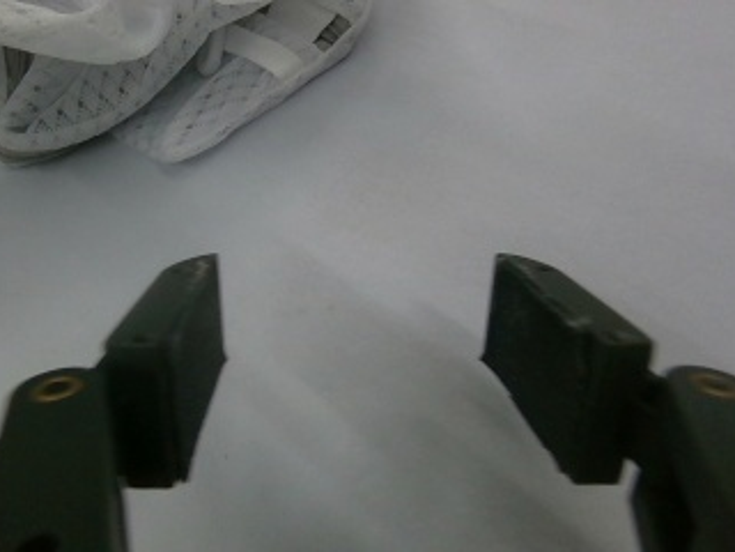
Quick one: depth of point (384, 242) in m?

0.140 metres

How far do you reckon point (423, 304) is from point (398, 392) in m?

0.024 metres

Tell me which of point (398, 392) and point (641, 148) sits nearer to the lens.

point (398, 392)

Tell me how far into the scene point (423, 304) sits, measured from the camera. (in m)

0.131 metres

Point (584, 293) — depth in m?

0.083 metres

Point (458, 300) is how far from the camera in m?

0.131 metres

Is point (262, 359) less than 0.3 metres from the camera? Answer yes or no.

yes

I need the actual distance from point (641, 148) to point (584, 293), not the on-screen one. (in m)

0.087 metres

